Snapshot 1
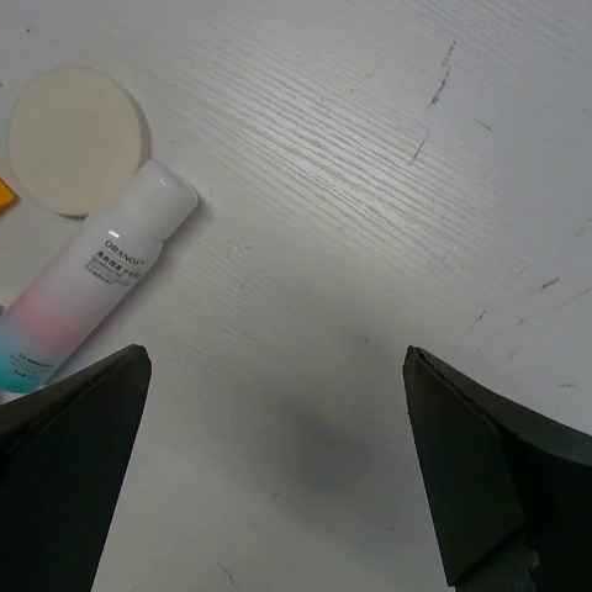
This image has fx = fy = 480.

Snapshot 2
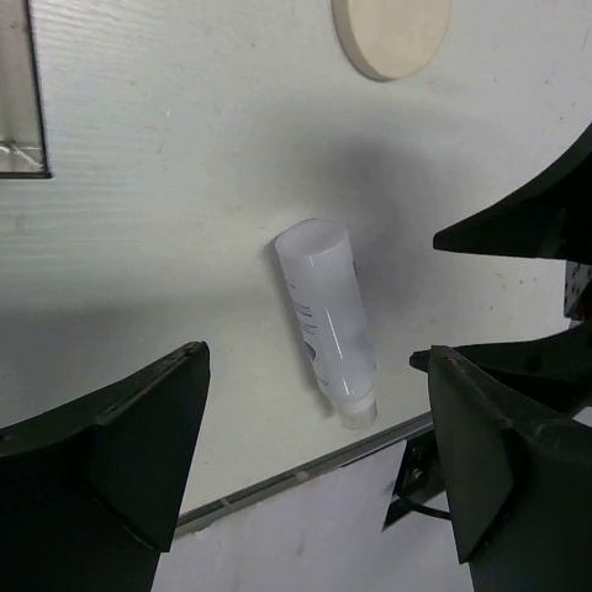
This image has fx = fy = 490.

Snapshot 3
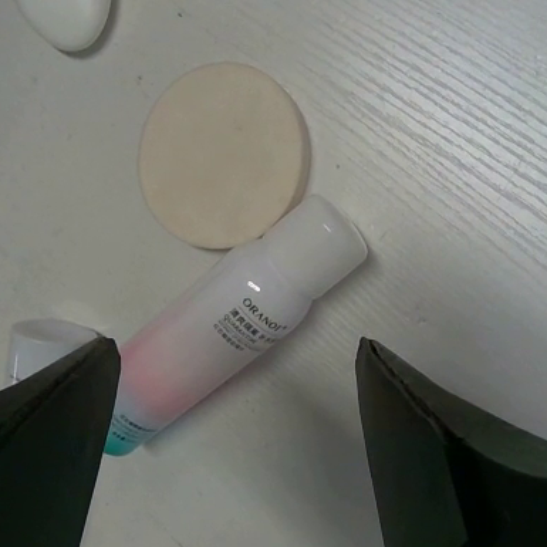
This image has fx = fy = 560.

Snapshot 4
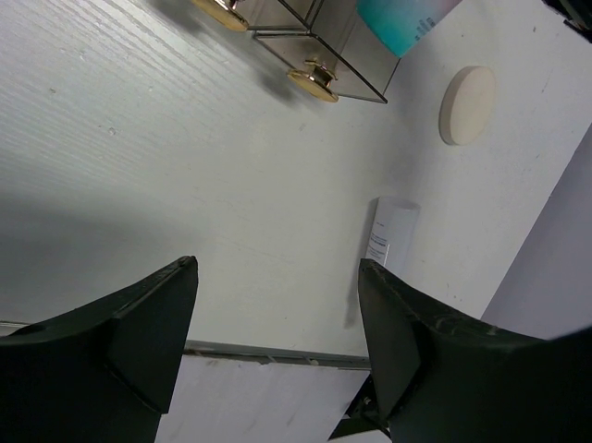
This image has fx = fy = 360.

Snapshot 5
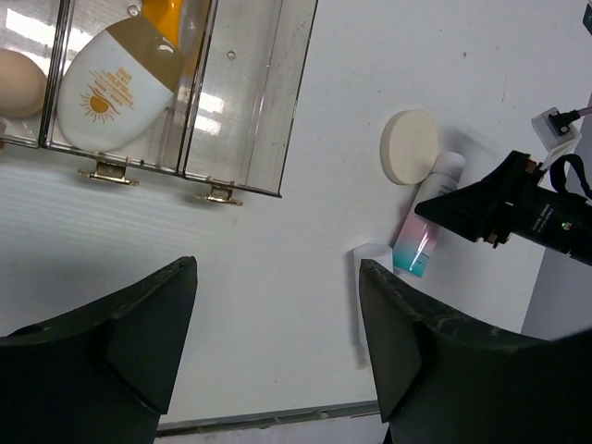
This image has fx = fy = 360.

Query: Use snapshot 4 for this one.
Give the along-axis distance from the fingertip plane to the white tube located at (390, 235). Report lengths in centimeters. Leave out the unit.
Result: 14.8
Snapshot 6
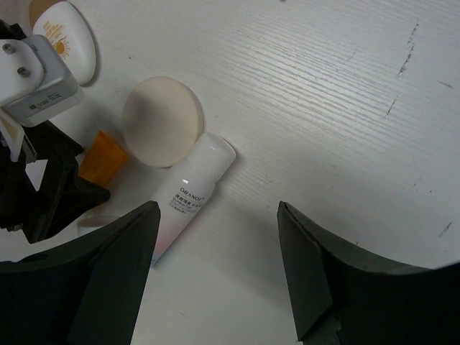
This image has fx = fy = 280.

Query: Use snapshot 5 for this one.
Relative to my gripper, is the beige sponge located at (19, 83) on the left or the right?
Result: left
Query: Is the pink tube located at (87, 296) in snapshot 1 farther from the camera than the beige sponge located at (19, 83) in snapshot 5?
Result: yes
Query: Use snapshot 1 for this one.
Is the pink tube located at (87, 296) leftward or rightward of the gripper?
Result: left
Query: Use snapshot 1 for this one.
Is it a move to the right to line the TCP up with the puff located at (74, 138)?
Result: no
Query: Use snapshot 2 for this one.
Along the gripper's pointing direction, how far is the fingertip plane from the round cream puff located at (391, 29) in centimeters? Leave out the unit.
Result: 21.7
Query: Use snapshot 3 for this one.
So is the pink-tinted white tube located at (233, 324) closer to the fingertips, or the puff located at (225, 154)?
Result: pink-tinted white tube
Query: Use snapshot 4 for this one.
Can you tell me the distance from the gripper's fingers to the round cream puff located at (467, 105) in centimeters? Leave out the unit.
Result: 35.7
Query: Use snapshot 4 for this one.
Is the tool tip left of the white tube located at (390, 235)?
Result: yes
